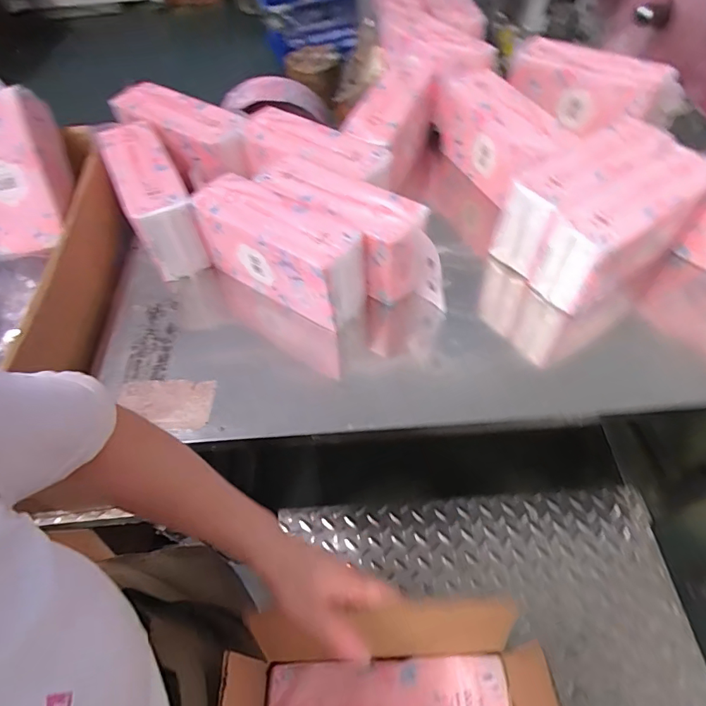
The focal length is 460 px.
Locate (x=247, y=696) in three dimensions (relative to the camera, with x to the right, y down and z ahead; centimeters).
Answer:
(-10.7, 34.8, 46.4)

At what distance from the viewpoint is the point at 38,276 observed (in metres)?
0.785

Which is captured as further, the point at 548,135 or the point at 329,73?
the point at 329,73

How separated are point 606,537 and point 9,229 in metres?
1.123

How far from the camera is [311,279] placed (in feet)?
1.940

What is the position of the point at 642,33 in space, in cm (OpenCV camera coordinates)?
(111.2, -122.9, 175.5)

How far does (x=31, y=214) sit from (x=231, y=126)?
1.131 feet

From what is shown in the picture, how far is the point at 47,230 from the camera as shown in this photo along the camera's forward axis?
28.72 inches

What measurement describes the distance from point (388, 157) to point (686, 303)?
52.8 centimetres

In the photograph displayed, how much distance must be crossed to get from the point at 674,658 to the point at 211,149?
1071 mm

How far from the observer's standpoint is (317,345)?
0.693 meters

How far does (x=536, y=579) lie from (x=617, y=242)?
0.566 metres

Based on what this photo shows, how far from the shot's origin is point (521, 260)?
700 millimetres

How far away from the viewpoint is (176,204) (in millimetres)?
632

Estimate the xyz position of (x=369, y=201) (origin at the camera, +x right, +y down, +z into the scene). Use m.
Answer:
(0.022, -0.208, 0.628)

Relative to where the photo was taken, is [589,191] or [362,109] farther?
[362,109]

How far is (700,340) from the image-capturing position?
73.0 cm

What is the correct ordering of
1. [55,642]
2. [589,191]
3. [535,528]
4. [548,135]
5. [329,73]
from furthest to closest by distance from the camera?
[329,73] → [535,528] → [548,135] → [589,191] → [55,642]

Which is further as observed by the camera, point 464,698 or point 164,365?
point 164,365

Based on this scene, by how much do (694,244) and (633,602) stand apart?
575 mm

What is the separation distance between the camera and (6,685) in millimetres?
186

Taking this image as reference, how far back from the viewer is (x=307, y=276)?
593 millimetres

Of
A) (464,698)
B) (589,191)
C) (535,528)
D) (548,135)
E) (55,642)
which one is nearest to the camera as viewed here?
(55,642)
